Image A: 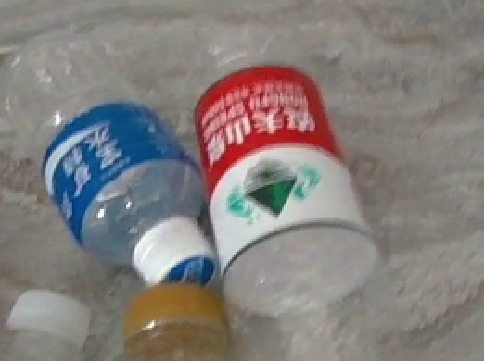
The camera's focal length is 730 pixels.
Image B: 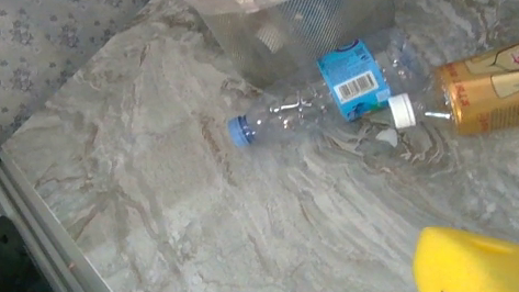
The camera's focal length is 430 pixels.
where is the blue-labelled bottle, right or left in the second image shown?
right
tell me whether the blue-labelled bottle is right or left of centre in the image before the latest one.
left
